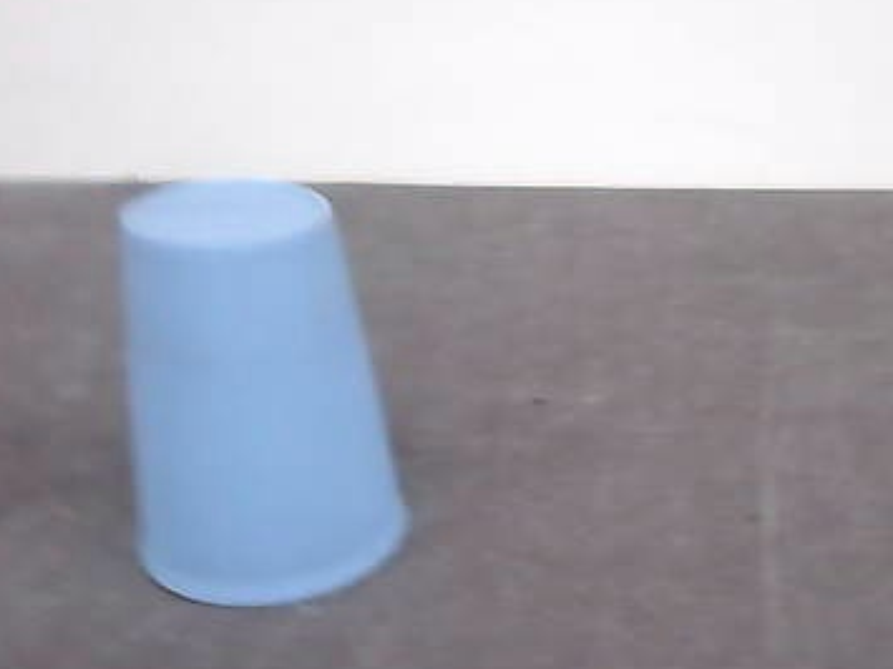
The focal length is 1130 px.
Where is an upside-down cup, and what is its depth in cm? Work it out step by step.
Pixel: (255, 393)
Opposite edges: (247, 182), (278, 603)
Apparent size = sqrt((278 - 247)^2 + (603 - 182)^2) = 422 px
Real size ≈ 12.4 cm
Depth = focal length * real size / apparent size = 1130 * 12.4 / 422 = 33.2 cm
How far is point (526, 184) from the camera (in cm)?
70.5
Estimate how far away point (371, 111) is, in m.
0.680
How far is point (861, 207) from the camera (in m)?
0.689
